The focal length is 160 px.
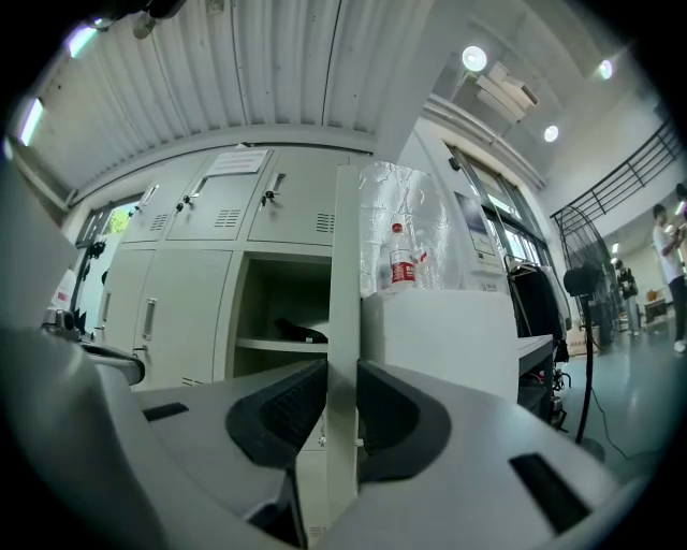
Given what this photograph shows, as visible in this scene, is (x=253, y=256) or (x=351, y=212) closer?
(x=351, y=212)

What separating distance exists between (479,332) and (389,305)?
0.28m

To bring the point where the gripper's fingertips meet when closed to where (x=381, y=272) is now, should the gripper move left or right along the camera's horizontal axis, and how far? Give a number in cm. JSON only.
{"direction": "right", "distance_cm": 11.2}

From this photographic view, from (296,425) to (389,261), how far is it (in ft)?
1.43

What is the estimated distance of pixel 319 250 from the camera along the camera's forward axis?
395 mm

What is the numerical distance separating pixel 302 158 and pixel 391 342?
0.65 metres

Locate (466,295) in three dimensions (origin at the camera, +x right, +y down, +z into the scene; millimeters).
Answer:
(329, 48, 373)

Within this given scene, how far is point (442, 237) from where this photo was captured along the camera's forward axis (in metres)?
0.56

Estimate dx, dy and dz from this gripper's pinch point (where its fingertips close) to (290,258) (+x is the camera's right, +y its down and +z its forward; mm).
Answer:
(-127, -102, 287)

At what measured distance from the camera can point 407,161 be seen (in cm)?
143.5

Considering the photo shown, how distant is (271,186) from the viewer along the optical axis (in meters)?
0.44

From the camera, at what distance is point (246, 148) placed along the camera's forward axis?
493 millimetres

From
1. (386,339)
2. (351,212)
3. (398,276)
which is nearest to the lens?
(351,212)

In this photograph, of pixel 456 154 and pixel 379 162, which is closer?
pixel 379 162

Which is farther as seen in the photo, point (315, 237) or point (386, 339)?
point (315, 237)

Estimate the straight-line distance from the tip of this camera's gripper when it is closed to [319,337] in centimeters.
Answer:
35.4

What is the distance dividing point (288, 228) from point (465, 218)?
63.31 inches

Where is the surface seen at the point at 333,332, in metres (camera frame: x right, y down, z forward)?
(-0.007, 0.036, 0.103)

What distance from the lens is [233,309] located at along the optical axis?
32.2 centimetres

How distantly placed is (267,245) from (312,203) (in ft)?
0.58

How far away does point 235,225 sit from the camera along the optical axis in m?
0.38

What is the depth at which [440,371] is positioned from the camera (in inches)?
11.74

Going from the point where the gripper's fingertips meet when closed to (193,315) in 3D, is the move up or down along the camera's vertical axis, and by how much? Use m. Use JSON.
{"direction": "down", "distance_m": 0.034}

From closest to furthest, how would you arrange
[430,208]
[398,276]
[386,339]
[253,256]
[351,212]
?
1. [351,212]
2. [386,339]
3. [253,256]
4. [398,276]
5. [430,208]

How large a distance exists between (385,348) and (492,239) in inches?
70.23

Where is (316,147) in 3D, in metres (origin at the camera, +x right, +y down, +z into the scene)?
(-0.260, -1.232, 1.281)

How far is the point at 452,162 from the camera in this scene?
1.59 meters
